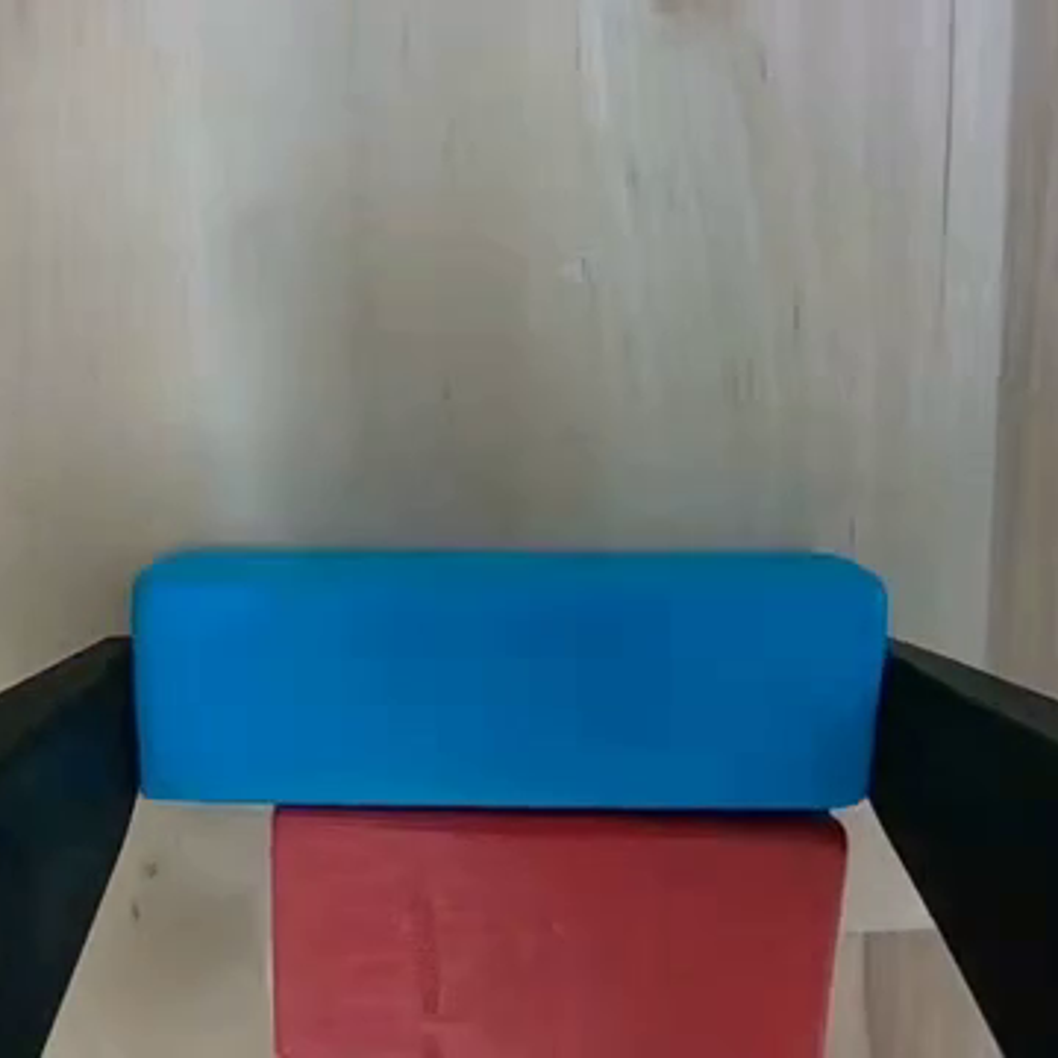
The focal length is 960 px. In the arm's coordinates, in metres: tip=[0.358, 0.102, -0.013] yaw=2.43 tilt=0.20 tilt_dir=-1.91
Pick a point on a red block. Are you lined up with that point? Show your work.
Red block: at (489, 936)
Going straight down, the gripper lands at: (524, 683)
Offset right in the picture ≈ -0.004 m
Offset up in the picture ≈ -0.020 m
Picture right, in the arm's axes = (cos(yaw), sin(yaw)) = (cos(2.43), sin(2.43)) = (-0.757, 0.653)
Picture up, in the arm's axes = (-sin(yaw), cos(yaw)) = (-0.653, -0.757)
Move = offset right * picture right + offset up * picture up = -0.004 * (-0.757, 0.653) + (-0.020) * (-0.653, -0.757) = (0.016, 0.013) m
Goal = tip + move = (0.358, 0.102) + (0.016, 0.013) = (0.374, 0.115) m
Length of the move = sqrt(0.016^2 + 0.013^2) = 0.021 m
Lined up (within 0.02 m)? 0.021 >= 0.02, so no
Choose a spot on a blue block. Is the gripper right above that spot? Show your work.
Blue block: at (456, 680)
Going straight down, the gripper lands at: (524, 683)
Offset right in the picture ≈ -0.007 m
Offset up in the picture ≈ 0.006 m
Picture right, in the arm's axes = (cos(yaw), sin(yaw)) = (cos(2.43), sin(2.43)) = (-0.757, 0.653)
Picture up, in the arm's axes = (-sin(yaw), cos(yaw)) = (-0.653, -0.757)
Move = offset right * picture right + offset up * picture up = -0.007 * (-0.757, 0.653) + 0.006 * (-0.653, -0.757) = (0.001, -0.009) m
Goal = tip + move = (0.358, 0.102) + (0.001, -0.009) = (0.359, 0.093) m
Length of the move = sqrt(0.001^2 + (-0.009)^2) = 0.009 m
Lined up (within 0.02 m)? 0.009 < 0.02, so yes
